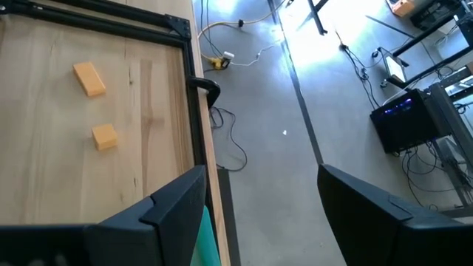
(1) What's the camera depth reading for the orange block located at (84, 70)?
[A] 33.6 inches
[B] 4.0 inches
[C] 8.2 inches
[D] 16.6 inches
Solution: [D] 16.6 inches
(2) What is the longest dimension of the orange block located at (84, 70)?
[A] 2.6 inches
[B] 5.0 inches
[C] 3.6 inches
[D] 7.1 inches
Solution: [A] 2.6 inches
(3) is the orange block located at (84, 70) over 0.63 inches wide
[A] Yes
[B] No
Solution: [A] Yes
